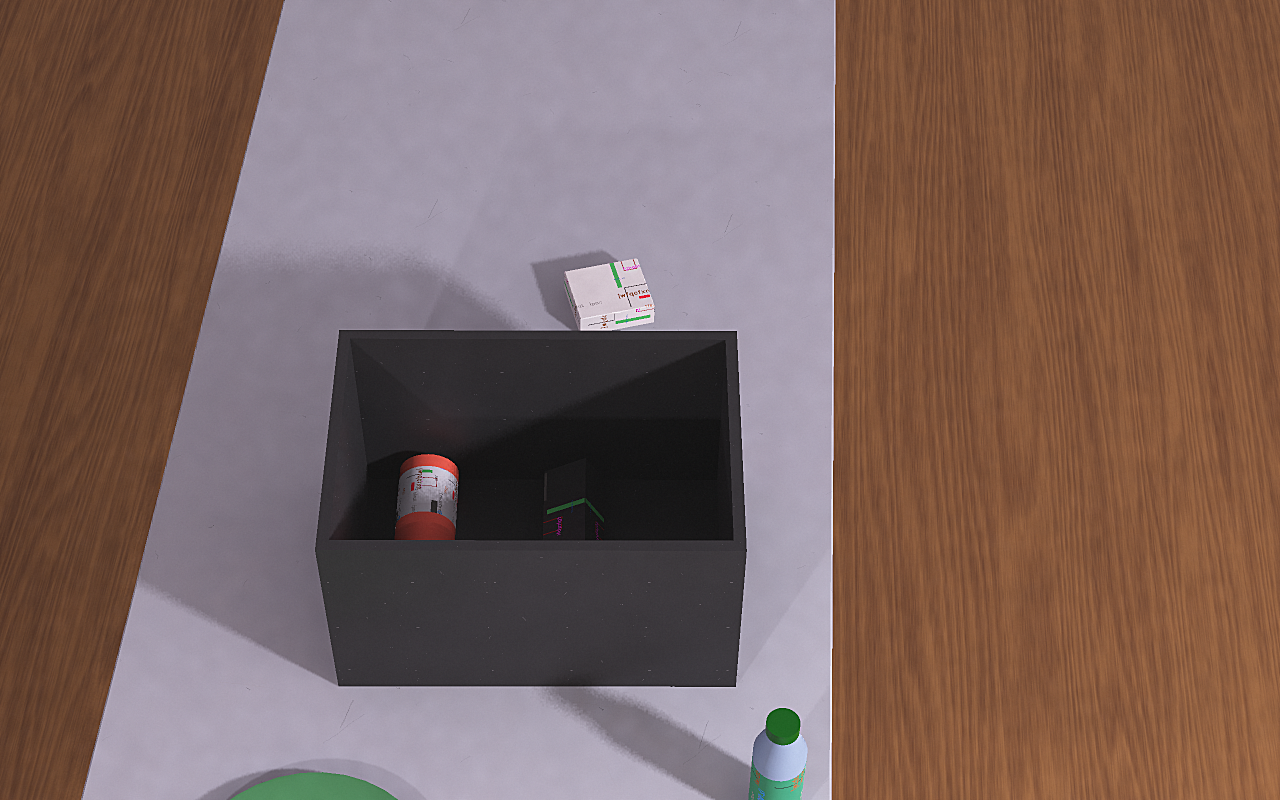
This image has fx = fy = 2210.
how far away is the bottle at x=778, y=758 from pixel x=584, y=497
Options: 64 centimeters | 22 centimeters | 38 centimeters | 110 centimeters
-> 38 centimeters
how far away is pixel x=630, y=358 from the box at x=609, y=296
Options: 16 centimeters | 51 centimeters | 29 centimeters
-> 29 centimeters
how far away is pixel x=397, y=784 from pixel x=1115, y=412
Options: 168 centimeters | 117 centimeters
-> 168 centimeters
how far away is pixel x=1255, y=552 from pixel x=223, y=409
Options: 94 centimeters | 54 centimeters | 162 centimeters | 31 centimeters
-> 162 centimeters
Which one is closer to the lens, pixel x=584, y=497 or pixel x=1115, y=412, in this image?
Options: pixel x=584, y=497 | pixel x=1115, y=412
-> pixel x=584, y=497
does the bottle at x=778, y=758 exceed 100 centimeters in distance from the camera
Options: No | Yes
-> Yes
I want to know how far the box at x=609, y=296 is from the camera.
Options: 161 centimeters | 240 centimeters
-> 240 centimeters
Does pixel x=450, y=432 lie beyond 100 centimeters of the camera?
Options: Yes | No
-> Yes
